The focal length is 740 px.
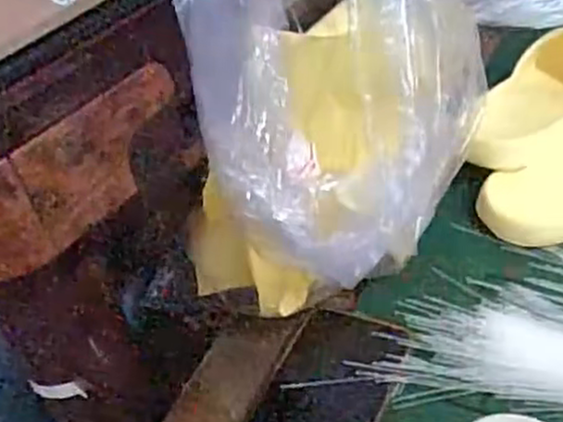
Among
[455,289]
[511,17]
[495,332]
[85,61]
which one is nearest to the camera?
[85,61]

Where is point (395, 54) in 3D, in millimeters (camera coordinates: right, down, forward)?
(74, -101, 472)

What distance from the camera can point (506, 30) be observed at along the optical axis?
805mm

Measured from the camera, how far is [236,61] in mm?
407

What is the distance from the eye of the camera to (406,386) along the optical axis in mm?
465

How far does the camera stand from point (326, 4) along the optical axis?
19.97 inches

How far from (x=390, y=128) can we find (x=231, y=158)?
0.383 ft

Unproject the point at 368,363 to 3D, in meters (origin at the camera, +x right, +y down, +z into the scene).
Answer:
(0.058, 0.101, 0.483)

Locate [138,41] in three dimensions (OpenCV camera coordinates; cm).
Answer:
(-7.6, -9.2, 41.1)

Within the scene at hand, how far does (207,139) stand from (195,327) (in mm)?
179

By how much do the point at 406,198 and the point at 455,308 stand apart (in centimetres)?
8.9

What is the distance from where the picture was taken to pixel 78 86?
391 mm

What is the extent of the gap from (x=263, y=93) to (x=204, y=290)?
7.43 inches

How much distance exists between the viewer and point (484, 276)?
532 mm

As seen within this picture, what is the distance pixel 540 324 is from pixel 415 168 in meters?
0.133

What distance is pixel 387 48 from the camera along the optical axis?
471mm

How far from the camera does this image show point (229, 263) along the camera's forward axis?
524 mm

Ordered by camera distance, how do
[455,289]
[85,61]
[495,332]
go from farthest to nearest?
[455,289] > [495,332] > [85,61]

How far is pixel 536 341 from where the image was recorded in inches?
18.33

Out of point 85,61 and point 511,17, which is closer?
point 85,61

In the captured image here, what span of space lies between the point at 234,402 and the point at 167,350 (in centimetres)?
6.8

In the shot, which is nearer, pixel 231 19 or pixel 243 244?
pixel 231 19
